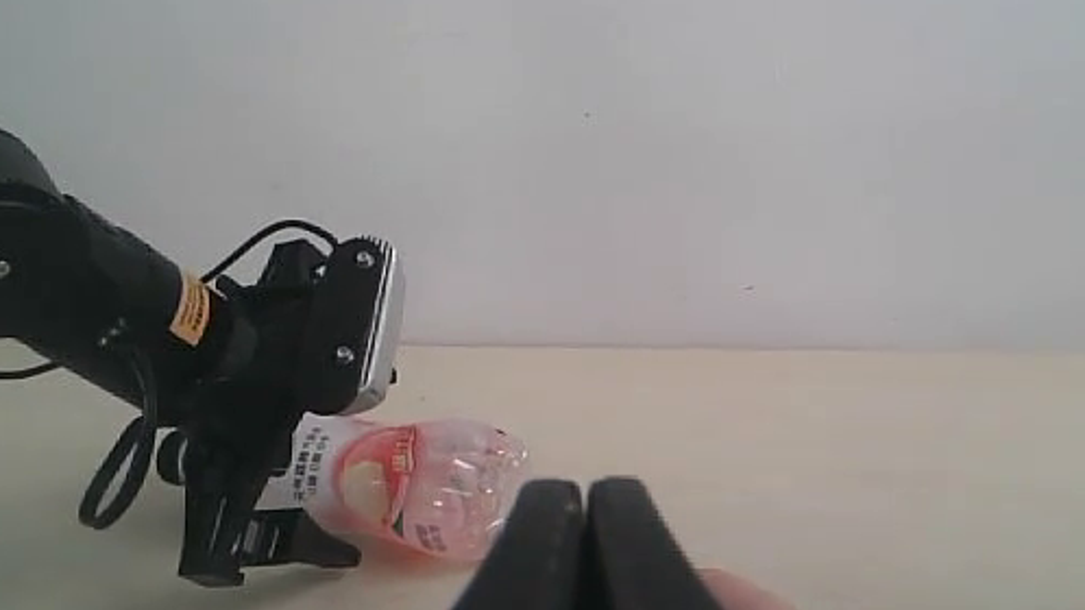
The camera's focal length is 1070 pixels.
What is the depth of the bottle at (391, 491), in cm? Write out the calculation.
Physical size ≈ 5.3 cm
Edges: (382, 537), (406, 426)
Size in pixels = sqrt((406 - 382)^2 + (537 - 426)^2) = 114 px
Depth = focal length * physical size / size in pixels = 1070 * 5.3 / 114 = 49.7 cm
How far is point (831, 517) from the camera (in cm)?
53.5
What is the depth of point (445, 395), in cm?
70.0
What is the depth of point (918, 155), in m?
0.624
